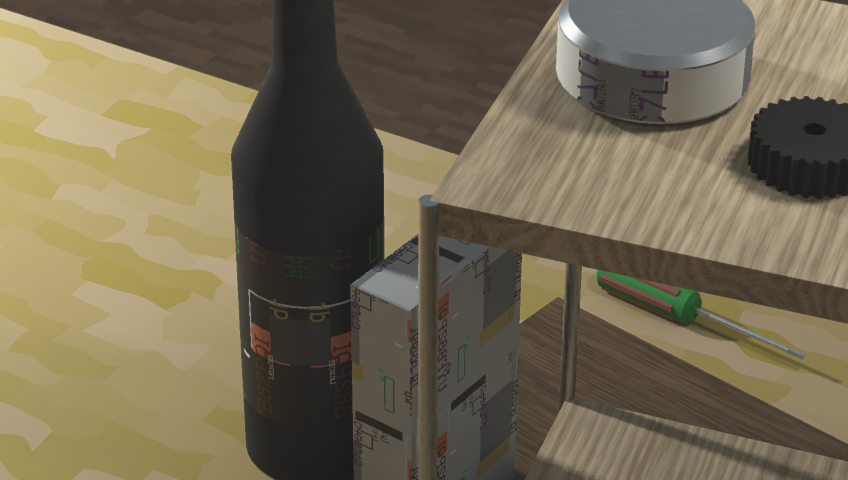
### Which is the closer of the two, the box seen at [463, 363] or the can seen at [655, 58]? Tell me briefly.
Should be the can.

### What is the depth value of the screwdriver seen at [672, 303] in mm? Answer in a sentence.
It's 1345mm away.

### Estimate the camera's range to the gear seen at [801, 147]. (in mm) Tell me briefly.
Looks like 950mm.

